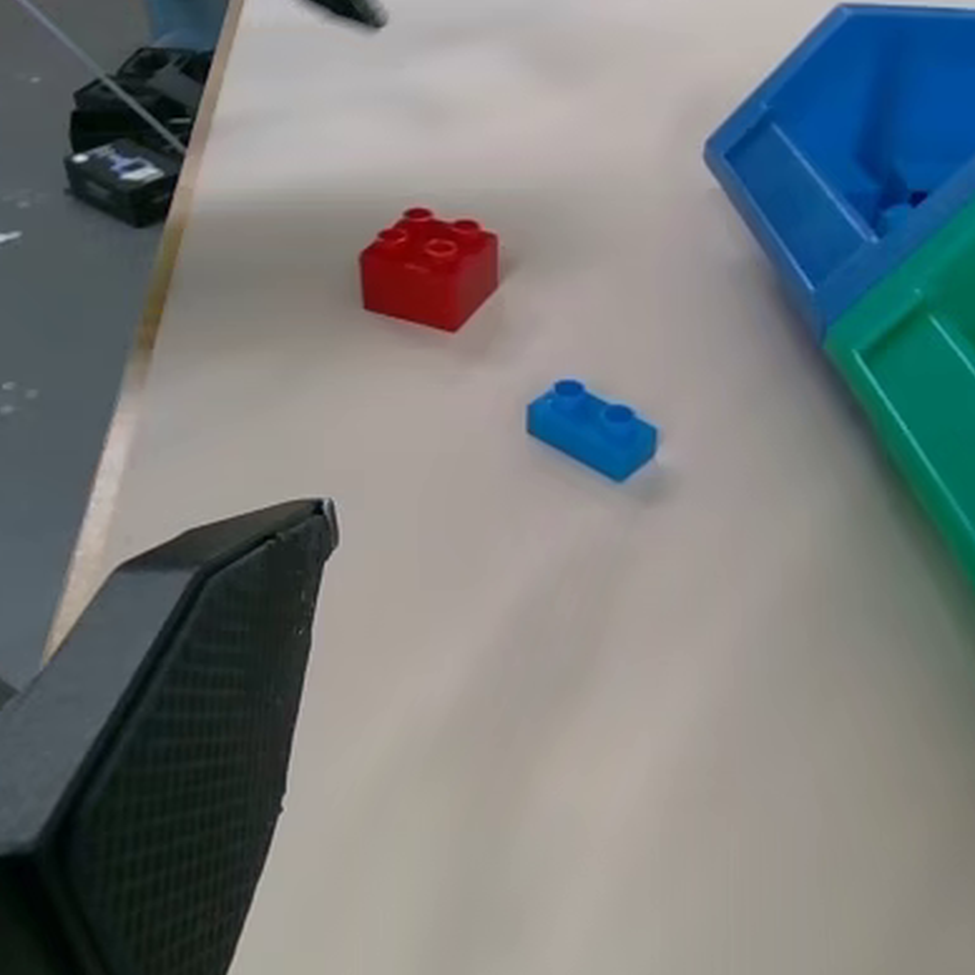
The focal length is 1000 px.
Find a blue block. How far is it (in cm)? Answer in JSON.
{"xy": [591, 430], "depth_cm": 25.2}
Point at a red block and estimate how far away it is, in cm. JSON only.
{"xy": [430, 270], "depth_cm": 28.7}
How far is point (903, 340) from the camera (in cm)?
23.8
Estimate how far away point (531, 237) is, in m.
0.348
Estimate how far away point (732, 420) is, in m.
0.272
